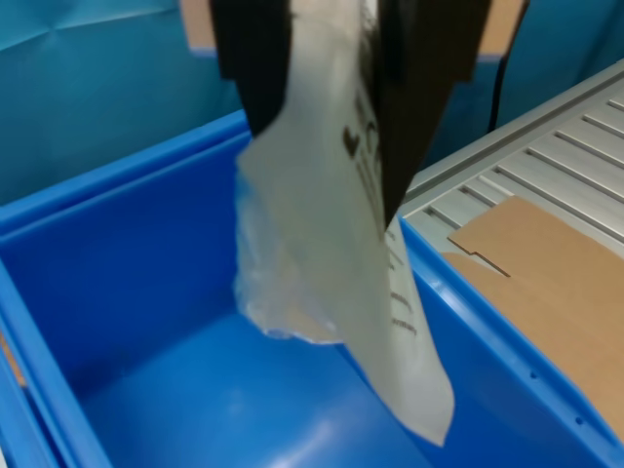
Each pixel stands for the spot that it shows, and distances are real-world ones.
The distance of point 58,187 from point 80,437 is about 111 mm.
The photo places point 484,173 at a depth of 513 mm.
The front-to-back separation from point 58,187 back to point 227,354 is 95 mm.
The camera sees point 278,436 at a depth of 319 mm.
The z-distance from the camera to point 80,437 is 192 mm.
Relative to the camera, point 477,111 sits at a depth of 712 mm.
